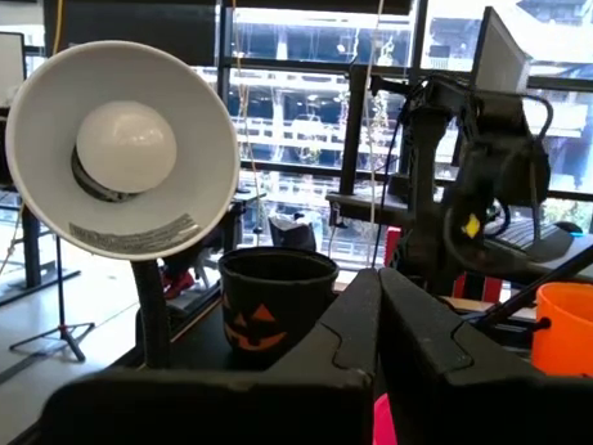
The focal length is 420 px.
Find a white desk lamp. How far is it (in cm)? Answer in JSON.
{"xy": [121, 151], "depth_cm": 25.6}
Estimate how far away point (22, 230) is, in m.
2.714
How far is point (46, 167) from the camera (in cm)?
24.4
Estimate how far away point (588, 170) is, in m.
3.107
